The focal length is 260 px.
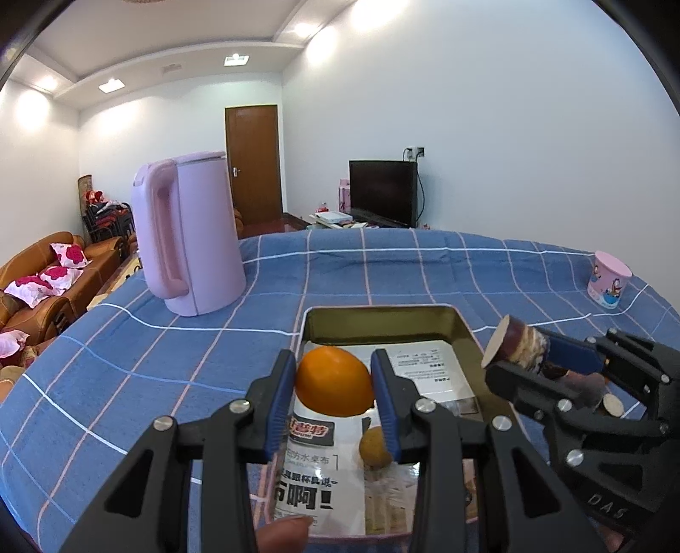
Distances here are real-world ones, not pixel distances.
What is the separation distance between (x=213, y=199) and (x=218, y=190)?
0.56 inches

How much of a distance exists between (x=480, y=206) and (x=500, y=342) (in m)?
1.421

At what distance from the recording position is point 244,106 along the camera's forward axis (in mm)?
3197

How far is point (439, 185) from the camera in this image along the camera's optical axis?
144.5cm

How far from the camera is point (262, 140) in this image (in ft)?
11.790

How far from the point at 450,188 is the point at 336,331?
1476 millimetres

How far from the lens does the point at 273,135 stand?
142.97 inches

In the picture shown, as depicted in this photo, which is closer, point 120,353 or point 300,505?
point 300,505

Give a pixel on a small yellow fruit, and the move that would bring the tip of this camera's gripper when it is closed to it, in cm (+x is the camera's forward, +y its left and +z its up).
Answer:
[374, 443], offset (1.1, -2.6, -6.0)

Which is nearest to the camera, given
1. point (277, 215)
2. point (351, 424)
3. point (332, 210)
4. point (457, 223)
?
point (351, 424)

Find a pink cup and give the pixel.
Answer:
[608,285]

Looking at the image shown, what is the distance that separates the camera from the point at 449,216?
144.7 cm

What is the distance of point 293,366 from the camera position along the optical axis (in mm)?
112

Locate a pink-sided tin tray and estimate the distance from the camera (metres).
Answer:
(383, 317), 0.251 metres

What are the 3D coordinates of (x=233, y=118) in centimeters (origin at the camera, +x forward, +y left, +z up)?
(321.4, 156.6, 270.1)

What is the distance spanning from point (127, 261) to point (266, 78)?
137.59 inches

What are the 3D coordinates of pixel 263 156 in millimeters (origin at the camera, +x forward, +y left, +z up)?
(3727, 1124, 2182)

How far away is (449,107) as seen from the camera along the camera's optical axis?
1147mm

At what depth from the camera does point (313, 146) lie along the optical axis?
2838mm

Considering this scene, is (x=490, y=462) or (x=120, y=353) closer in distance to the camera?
(x=490, y=462)

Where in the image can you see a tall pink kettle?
[191,234]
